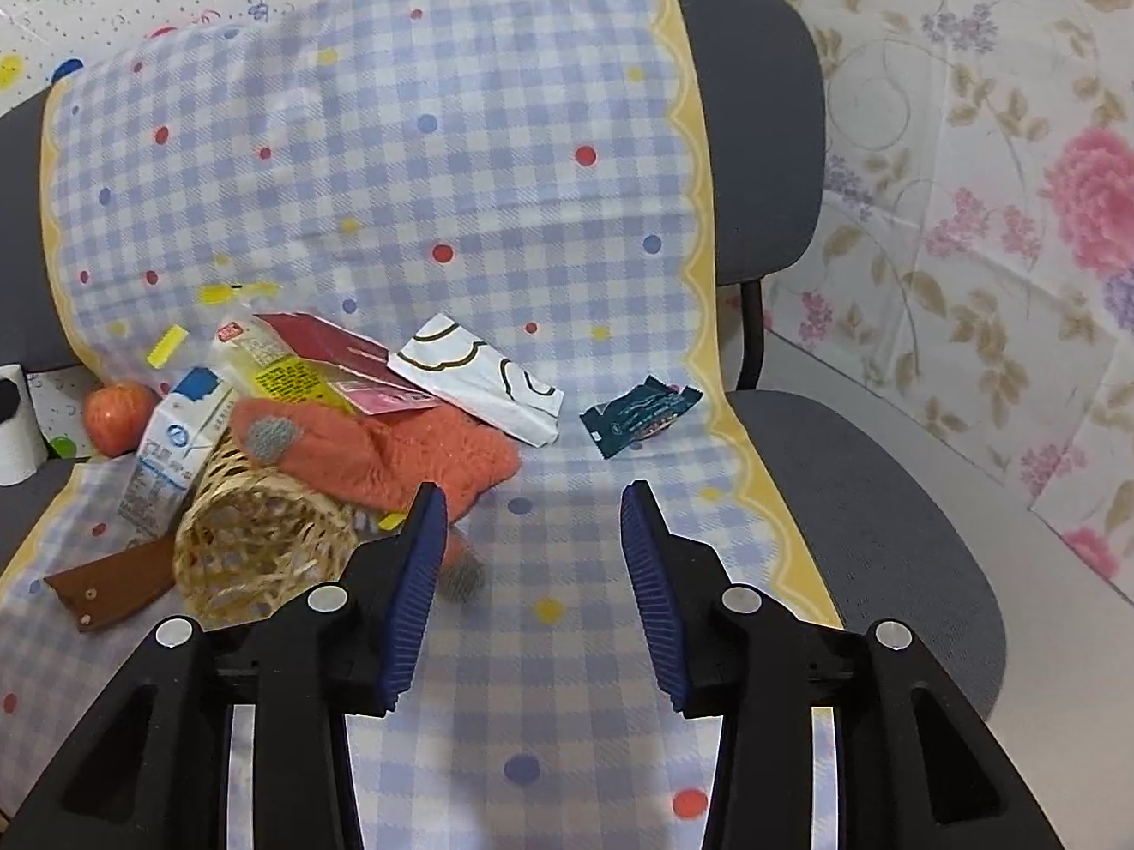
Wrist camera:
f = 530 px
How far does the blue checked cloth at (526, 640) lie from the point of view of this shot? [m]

0.237

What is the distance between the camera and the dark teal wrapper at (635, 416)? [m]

0.369

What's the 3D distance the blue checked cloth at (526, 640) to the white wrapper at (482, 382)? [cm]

19.0

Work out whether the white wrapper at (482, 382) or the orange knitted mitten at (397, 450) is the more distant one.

white wrapper

